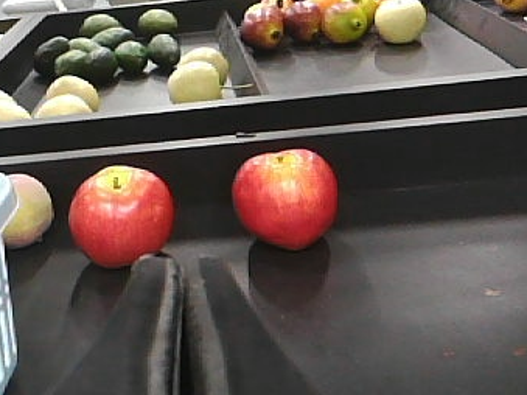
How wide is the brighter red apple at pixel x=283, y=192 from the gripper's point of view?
9.3 centimetres
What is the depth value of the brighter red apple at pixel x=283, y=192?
68.1 centimetres
